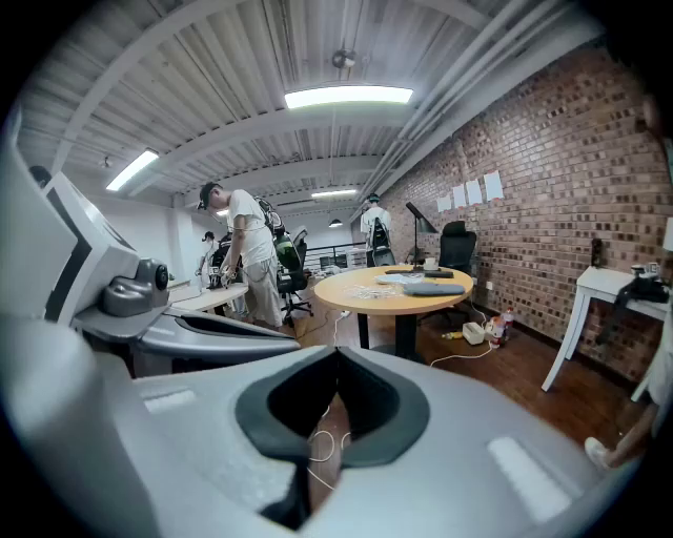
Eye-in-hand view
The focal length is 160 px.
Give the depth of the point at <412, 184> relative to the camera. (in m) Return JSON.
=> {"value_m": 2.87}
Let me know the depth of the round desk at <393, 289>. (in m) Return JSON.
=> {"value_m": 0.77}
From where this photo was taken, how far away is the point at <427, 169>? (in m) Return JSON.
=> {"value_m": 2.30}
Depth-wise, which is further back, the point at <298, 319> or the point at <255, 268>? Return JSON.
=> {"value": "point at <298, 319>"}
Which of the two, the point at <303, 322> or the point at <212, 192>, is further from the camera? Return JSON.
=> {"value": "point at <303, 322>"}
